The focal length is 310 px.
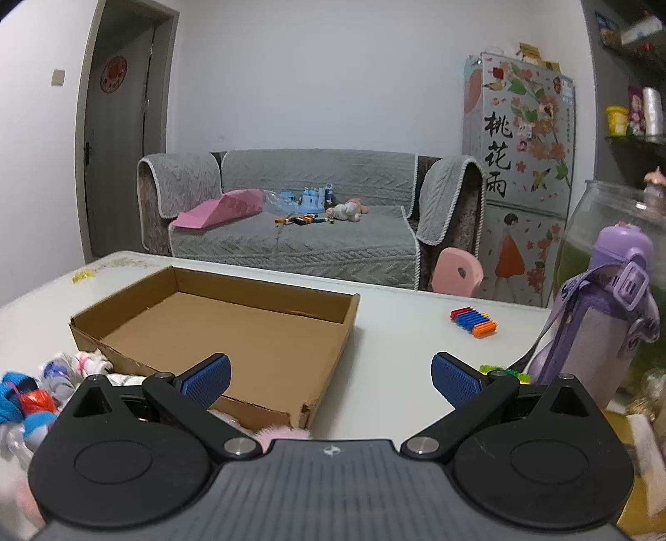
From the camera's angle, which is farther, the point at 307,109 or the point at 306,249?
the point at 307,109

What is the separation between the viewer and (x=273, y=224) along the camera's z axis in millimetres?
1349

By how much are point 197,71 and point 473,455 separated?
2430mm

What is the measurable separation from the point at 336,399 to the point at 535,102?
4.784ft

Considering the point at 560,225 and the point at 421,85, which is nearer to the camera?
the point at 560,225

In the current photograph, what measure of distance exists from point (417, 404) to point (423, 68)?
6.104ft

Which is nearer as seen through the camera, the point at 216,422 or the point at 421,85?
the point at 216,422

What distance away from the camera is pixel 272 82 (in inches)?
64.23

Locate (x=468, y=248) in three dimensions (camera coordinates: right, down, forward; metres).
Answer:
(0.531, -0.135, 1.109)

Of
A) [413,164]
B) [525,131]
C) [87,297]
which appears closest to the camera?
[87,297]

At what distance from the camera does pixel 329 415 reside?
272mm

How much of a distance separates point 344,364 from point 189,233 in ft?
4.02

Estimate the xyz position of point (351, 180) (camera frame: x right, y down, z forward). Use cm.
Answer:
(10.9, -56.5, 163.0)

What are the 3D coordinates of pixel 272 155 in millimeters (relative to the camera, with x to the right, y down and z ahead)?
(-347, -759, 1704)

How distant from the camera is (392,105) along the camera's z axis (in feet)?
5.13

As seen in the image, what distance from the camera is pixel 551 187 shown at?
1096mm

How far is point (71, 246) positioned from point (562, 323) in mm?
1948

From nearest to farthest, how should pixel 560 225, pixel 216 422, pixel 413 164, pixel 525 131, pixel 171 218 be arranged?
pixel 216 422 → pixel 525 131 → pixel 560 225 → pixel 171 218 → pixel 413 164

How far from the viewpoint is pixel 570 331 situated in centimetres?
19.8

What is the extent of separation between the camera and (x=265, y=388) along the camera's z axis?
0.30 meters

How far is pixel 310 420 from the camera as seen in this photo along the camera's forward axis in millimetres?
238

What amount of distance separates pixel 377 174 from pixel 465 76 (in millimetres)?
822

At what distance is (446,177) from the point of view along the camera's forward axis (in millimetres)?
1025
